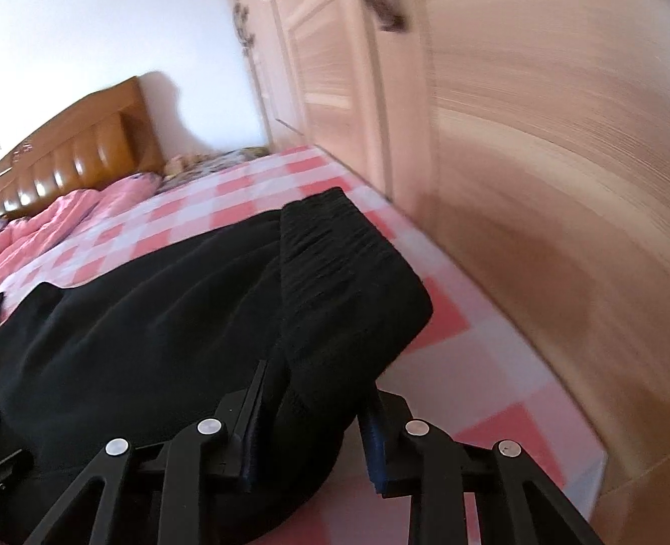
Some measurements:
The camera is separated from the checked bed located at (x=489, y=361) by 16 cm.
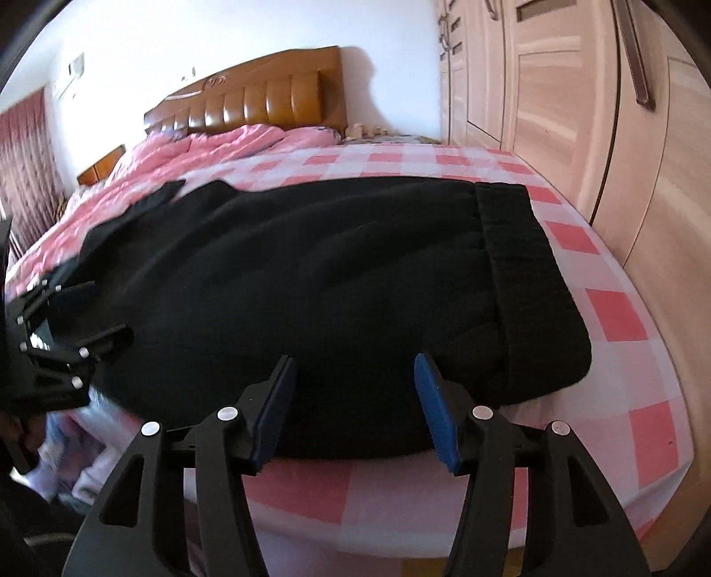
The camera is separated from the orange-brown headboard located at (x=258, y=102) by 136 cm.
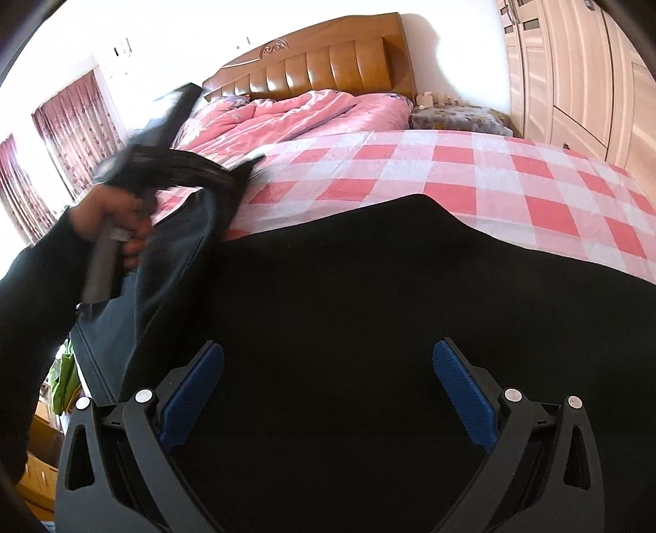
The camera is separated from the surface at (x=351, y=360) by 13 cm.
